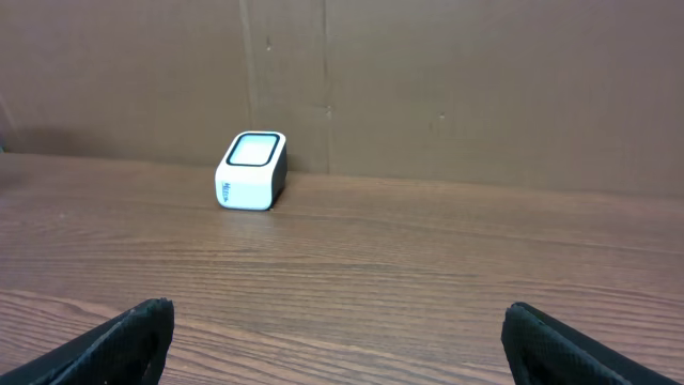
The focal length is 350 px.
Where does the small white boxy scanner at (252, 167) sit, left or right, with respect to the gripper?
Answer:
Should be left.
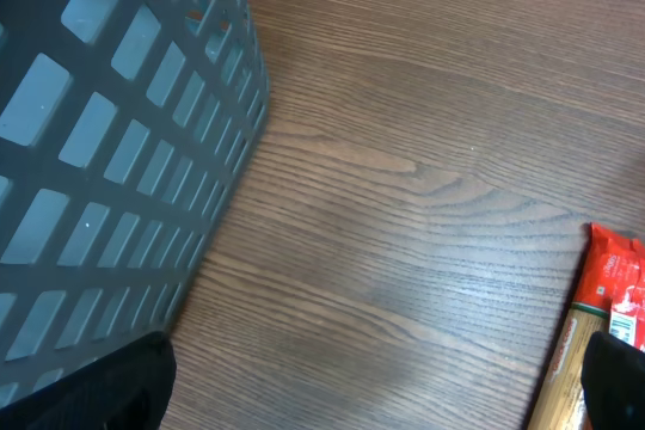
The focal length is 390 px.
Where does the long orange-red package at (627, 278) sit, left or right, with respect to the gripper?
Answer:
Should be right.
